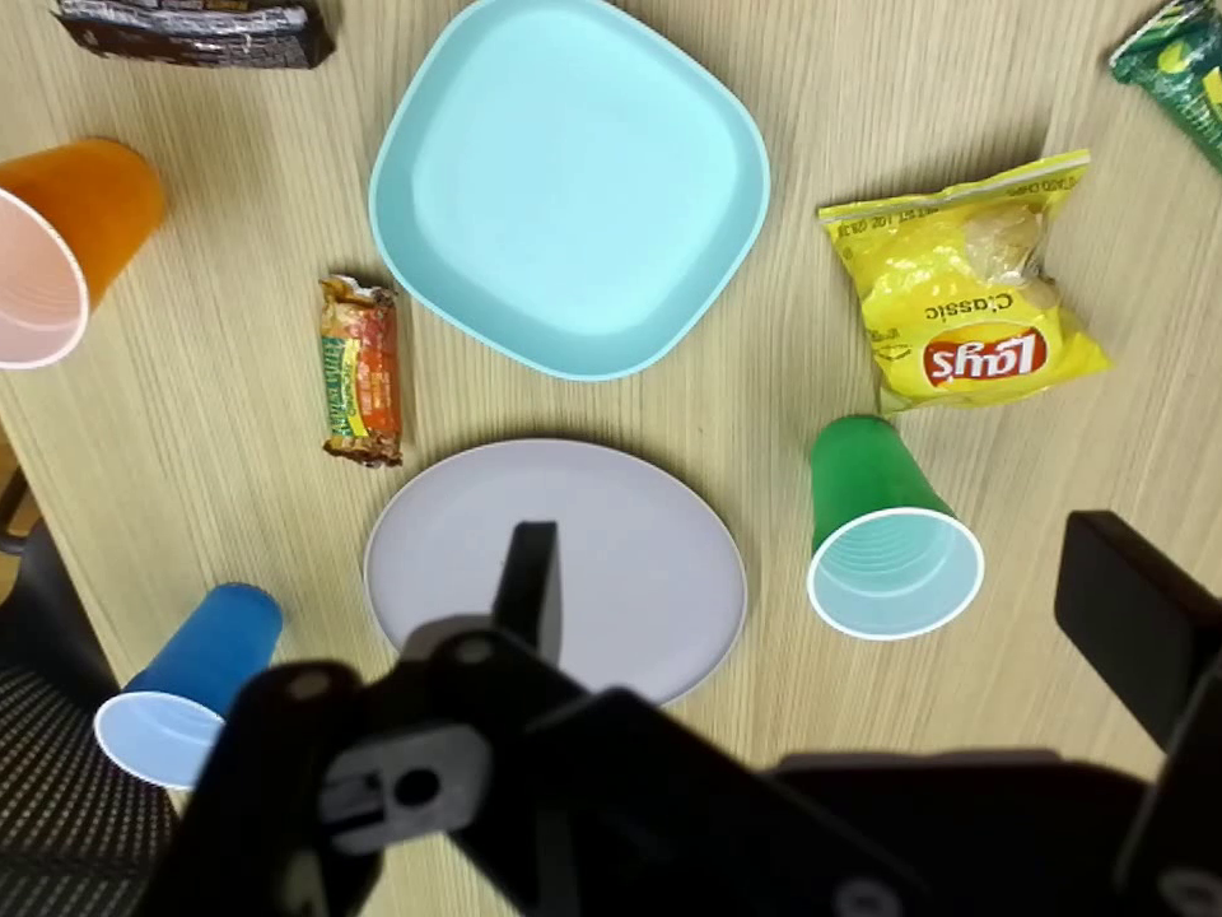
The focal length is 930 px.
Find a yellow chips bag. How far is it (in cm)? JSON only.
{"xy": [965, 293], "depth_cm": 47.8}
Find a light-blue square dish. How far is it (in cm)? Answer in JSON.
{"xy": [577, 191], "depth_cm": 50.2}
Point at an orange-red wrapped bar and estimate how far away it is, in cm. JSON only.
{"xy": [363, 373], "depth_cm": 54.0}
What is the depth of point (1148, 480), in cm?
59.2
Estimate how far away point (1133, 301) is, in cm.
52.6
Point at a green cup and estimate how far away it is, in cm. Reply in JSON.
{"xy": [863, 473], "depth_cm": 52.4}
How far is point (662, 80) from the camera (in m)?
0.470
